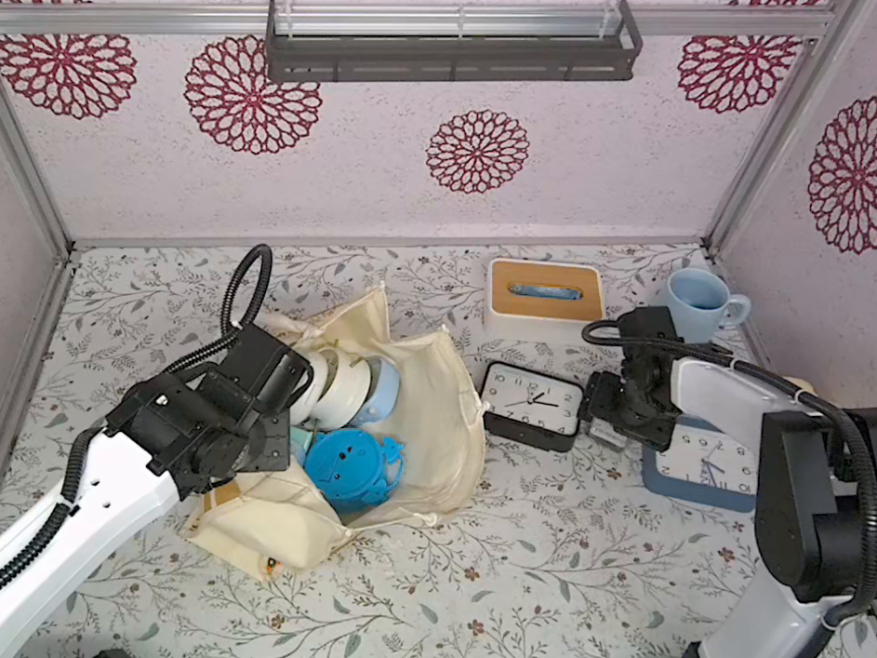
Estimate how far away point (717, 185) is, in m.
1.19
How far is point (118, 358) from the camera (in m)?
1.08
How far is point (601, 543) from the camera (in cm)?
89.5
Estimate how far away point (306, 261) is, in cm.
121.3
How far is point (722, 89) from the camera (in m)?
1.05
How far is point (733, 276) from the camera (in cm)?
124.6
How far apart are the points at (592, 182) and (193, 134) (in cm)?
67.5
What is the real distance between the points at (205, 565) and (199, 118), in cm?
65.9
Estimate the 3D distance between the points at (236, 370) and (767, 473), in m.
0.42
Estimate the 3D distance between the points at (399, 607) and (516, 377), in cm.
36.6
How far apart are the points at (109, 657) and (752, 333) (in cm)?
108.0
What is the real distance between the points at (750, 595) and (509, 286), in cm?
58.7
